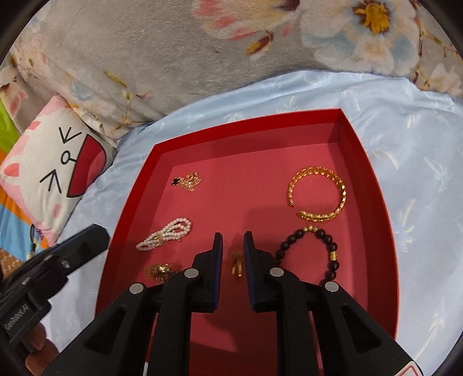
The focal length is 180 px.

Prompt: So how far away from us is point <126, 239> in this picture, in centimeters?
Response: 17.1 centimetres.

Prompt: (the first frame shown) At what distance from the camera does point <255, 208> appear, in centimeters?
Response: 17.6 centimetres.

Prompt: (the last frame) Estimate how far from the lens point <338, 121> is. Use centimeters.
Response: 15.8 centimetres.

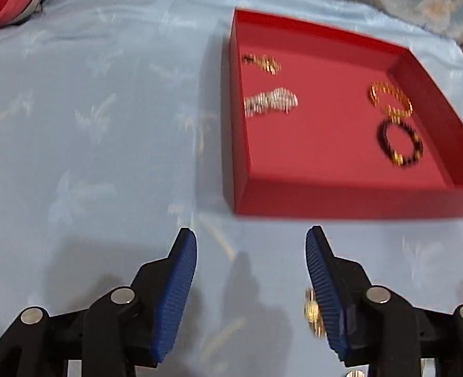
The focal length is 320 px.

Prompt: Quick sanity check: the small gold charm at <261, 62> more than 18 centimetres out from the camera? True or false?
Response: True.

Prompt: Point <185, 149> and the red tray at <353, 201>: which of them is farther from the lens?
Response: Point <185, 149>.

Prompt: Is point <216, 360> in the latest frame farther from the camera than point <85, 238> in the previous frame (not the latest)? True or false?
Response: True.

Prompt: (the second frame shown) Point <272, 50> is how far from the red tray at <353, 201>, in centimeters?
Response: 23.7 centimetres.

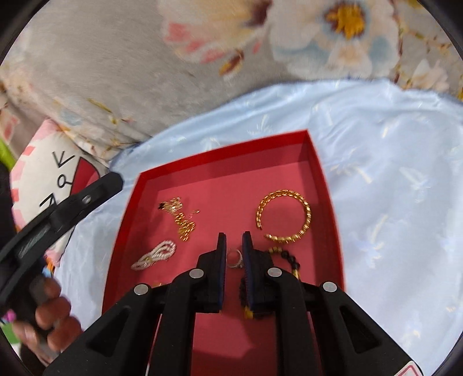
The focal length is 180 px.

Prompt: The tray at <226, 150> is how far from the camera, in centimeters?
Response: 20.6 centimetres.

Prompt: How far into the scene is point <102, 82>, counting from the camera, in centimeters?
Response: 22.7 centimetres.

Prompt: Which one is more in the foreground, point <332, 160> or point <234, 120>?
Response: Point <332, 160>.

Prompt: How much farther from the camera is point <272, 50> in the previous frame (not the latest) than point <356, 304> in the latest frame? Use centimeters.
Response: 31.0 centimetres.

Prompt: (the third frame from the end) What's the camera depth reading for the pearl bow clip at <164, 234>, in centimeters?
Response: 18.3 centimetres.

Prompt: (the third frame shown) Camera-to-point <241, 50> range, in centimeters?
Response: 20.2 centimetres.

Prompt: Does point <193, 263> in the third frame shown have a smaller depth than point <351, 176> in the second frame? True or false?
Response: True.

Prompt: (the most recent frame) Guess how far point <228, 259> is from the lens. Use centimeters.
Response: 17.8 centimetres.

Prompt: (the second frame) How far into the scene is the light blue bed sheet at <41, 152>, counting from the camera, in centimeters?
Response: 21.9 centimetres.

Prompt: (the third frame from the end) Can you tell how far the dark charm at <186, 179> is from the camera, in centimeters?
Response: 23.4 centimetres.

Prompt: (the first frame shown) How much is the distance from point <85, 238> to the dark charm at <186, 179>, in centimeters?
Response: 16.1 centimetres.

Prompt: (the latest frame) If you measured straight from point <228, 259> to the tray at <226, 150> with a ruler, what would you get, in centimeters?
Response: 12.3 centimetres.

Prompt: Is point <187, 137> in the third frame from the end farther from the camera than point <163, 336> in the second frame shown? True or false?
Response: True.

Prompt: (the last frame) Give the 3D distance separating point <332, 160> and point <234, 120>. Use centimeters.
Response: 17.0 centimetres.

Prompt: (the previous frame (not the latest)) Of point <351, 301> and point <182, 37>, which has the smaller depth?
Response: Point <351, 301>.

